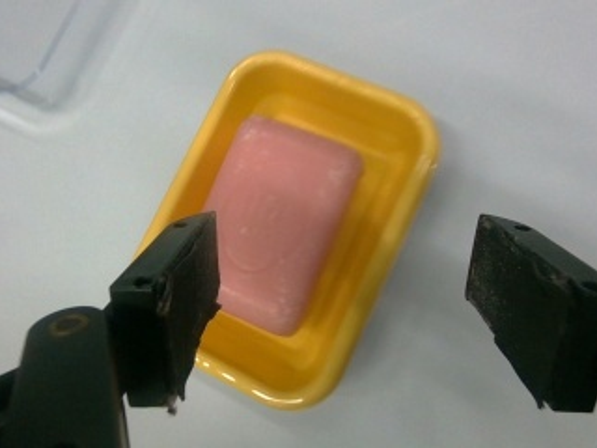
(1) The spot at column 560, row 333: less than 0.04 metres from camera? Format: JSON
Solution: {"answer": false}
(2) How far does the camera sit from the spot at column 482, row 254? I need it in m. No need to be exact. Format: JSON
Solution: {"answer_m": 0.10}
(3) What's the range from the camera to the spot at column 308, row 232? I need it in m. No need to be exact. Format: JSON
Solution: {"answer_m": 0.15}
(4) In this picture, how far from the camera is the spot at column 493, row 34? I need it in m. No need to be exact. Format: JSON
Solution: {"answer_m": 0.20}
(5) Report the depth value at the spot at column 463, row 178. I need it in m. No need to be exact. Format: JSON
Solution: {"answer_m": 0.19}
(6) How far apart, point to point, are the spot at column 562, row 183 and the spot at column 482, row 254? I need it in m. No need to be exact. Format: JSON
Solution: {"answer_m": 0.12}
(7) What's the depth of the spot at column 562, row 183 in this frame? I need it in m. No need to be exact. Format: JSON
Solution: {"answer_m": 0.18}
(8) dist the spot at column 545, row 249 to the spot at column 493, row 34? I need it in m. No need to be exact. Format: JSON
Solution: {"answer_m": 0.16}
